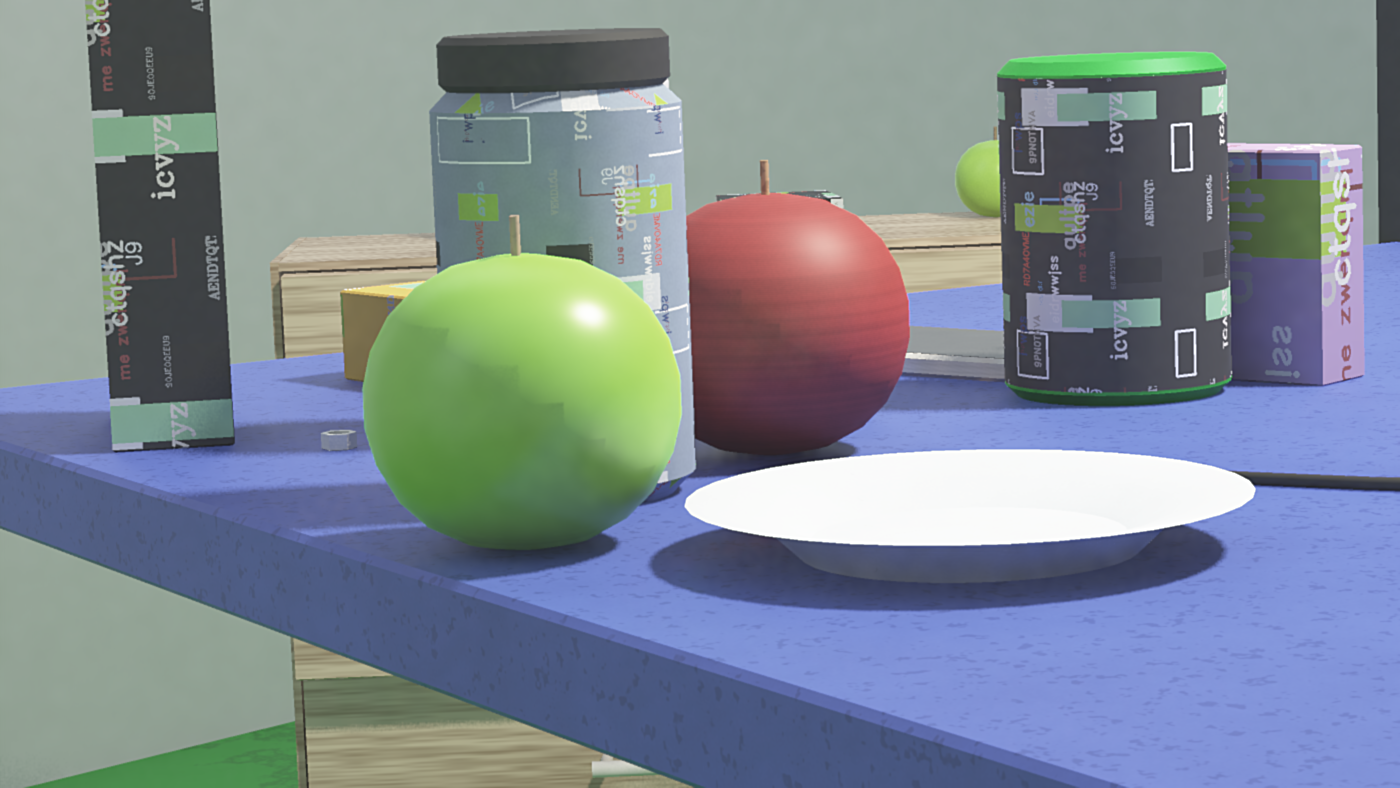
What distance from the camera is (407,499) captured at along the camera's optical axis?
2.739ft

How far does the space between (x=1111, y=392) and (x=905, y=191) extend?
3700 mm

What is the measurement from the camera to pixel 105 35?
1030 mm

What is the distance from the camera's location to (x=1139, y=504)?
83.7cm

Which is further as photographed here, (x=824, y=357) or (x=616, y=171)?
(x=824, y=357)

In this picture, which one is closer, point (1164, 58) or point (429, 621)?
point (429, 621)

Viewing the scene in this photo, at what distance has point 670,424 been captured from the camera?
83.8 centimetres

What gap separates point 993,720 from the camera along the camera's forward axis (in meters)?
0.647

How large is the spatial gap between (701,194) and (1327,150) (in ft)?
11.058

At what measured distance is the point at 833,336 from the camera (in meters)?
0.955

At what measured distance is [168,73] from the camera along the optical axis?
40.75 inches

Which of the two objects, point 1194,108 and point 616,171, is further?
point 1194,108

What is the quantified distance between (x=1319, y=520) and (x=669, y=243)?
0.191m

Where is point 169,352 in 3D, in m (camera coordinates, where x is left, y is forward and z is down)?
(0.166, 1.046, -0.013)

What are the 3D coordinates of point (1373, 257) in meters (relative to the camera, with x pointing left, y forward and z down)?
(-0.304, 1.506, -0.062)

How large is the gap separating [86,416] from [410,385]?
0.345 m

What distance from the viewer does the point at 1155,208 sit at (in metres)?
1.054
